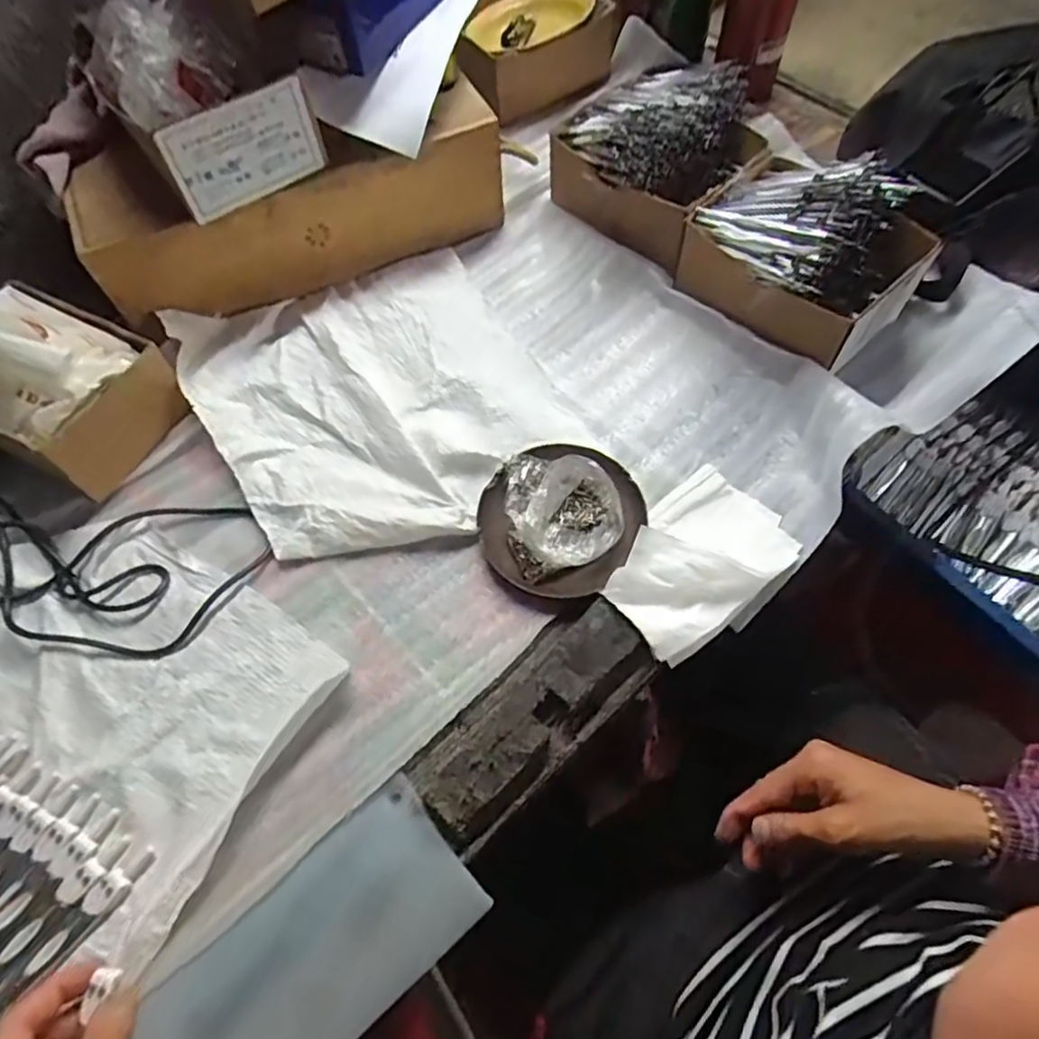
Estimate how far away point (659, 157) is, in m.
0.539
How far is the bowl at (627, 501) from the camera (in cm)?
46.7
